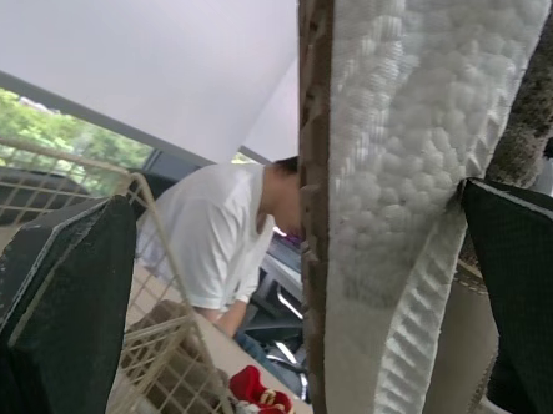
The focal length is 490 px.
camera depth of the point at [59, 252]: 6.8cm
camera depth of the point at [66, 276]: 6.7cm
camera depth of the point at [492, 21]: 8.1cm
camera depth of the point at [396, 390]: 11.8cm
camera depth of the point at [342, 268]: 9.6cm
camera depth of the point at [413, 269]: 10.1cm
